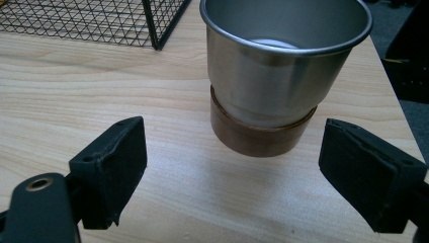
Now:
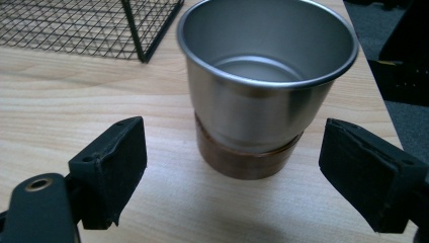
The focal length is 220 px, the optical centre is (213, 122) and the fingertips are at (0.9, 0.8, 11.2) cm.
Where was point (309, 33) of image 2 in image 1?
[322, 14]
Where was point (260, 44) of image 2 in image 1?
[274, 26]
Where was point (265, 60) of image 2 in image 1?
[279, 43]
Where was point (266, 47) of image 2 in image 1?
[280, 29]
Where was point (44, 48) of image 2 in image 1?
[61, 35]
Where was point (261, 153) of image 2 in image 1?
[275, 128]
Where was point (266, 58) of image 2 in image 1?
[280, 41]
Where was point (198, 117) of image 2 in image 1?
[215, 95]
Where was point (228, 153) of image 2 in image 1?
[243, 128]
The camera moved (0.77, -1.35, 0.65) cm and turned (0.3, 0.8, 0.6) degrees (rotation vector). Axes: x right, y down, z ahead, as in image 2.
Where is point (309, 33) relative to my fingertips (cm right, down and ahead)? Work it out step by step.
Match in image 1: (322, 14)
Lens distortion: small
Corrected for the turn = (322, 14) rotated by (-0.3, -0.8, -0.6) degrees = (317, 15)
Parallax in y = 15 - 33 = -18 px
Pixels from centre = 15 - 122 = -107 px
Depth = (focal length · move down - pixels from centre · move ahead) / parallax = (220 · (-1.35) - (-107) · 0.65) / (-18) = (-297 - (-69.55)) / (-18) = -227.45 / (-18) = 12.6 cm
Right of the camera = (x - centre x) · depth / focal length = (309 - 213) · 12.6 / 220 = 5.5 cm
Down from the camera = (y - centre y) · depth / focal length = (33 - 122) · 12.6 / 220 = -5.1 cm
From the fingertips = (right, down, depth) - fingertips = (5.5, -5.1, 12.6) - (0.9, 0.8, 11.2) = (4.6, -5.9, 1.4) cm
Between the fingers? no
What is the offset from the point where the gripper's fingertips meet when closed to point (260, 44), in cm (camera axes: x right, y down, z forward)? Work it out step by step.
Match in image 1: (274, 26)
Lens distortion: small
Corrected for the turn = (274, 26) rotated by (-0.3, -0.8, -0.6) degrees = (270, 27)
Parallax in y = 27 - 44 = -17 px
Pixels from centre = 27 - 122 = -95 px
Depth = (focal length · move down - pixels from centre · move ahead) / parallax = (220 · (-1.35) - (-95) · 0.65) / (-17) = (-297 - (-61.75)) / (-17) = -235.25 / (-17) = 13.8 cm
Right of the camera = (x - centre x) · depth / focal length = (260 - 213) · 13.8 / 220 = 2.9 cm
Down from the camera = (y - centre y) · depth / focal length = (44 - 122) · 13.8 / 220 = -4.9 cm
From the fingertips = (right, down, depth) - fingertips = (2.9, -4.9, 13.8) - (0.9, 0.8, 11.2) = (2.0, -5.7, 2.6) cm
Between the fingers? no
